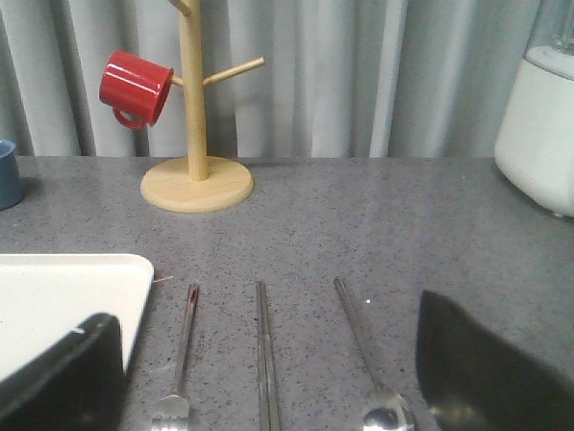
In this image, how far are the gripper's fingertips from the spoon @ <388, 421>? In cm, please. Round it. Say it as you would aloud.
twenty-six centimetres
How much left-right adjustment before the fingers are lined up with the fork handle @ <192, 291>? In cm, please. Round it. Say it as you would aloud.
left seven centimetres
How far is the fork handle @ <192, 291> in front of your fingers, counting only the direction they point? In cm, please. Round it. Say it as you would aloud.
twenty-nine centimetres
